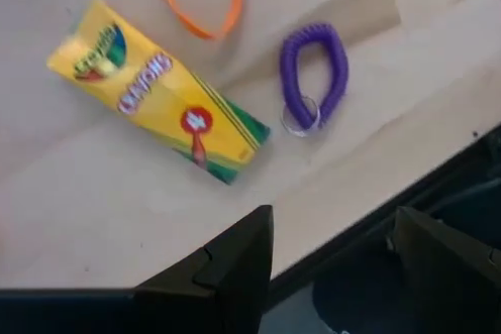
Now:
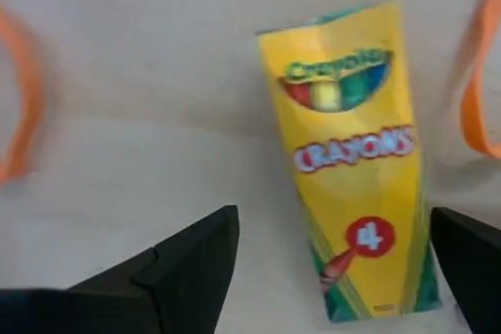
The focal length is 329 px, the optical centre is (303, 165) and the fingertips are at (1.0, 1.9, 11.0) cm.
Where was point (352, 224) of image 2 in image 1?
[181, 121]
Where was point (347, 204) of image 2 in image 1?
[168, 112]
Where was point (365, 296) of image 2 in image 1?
[227, 154]
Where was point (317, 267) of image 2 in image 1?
[189, 159]
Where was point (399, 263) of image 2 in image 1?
[226, 123]
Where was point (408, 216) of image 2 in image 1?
[204, 95]
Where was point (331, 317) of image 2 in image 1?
[226, 182]
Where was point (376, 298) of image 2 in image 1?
[234, 151]
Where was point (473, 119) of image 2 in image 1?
[190, 25]
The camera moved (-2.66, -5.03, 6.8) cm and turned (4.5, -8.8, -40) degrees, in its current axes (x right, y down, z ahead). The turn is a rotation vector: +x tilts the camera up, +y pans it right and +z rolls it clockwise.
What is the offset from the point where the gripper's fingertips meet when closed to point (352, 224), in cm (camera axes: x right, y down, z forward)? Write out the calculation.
Match in image 1: (181, 121)
Lens distortion: small
Without the rotation = (181, 121) rotated by (-4.5, 8.8, 40) degrees = (278, 98)
Shift in y = 98 - 224 = -126 px
Pixels from centre = 98 - 165 = -67 px
Depth = (focal length × move down - pixels from centre × move ahead) / shift = (329 × (-5.03) - (-67) × 6.8) / (-126) = (-1654.87 - (-455.6)) / (-126) = -1199.27 / (-126) = 9.5 cm
Right of the camera = (x - centre x) × depth / focal length = (352 - 303) × 9.5 / 329 = 1.4 cm
Down from the camera = (y - centre y) × depth / focal length = (224 - 165) × 9.5 / 329 = 1.7 cm
From the fingertips = (right, down, depth) - fingertips = (1.4, 1.7, 9.5) - (1.0, 1.9, 11.0) = (0.4, -0.2, -1.5) cm
Between the fingers? yes
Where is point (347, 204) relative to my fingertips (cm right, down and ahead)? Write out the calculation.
Match in image 1: (168, 112)
Lens distortion: small
Without the rotation = (168, 112) rotated by (-4.5, 8.8, 40) degrees = (275, 84)
Shift in y = 84 - 204 = -120 px
Pixels from centre = 84 - 165 = -81 px
Depth = (focal length × move down - pixels from centre × move ahead) / shift = (329 × (-5.03) - (-81) × 6.8) / (-120) = (-1654.87 - (-550.8)) / (-120) = -1104.07 / (-120) = 9.2 cm
Right of the camera = (x - centre x) × depth / focal length = (347 - 303) × 9.2 / 329 = 1.2 cm
Down from the camera = (y - centre y) × depth / focal length = (204 - 165) × 9.2 / 329 = 1.1 cm
From the fingertips = (right, down, depth) - fingertips = (1.2, 1.1, 9.2) - (1.0, 1.9, 11.0) = (0.2, -0.8, -1.8) cm
Between the fingers? maybe
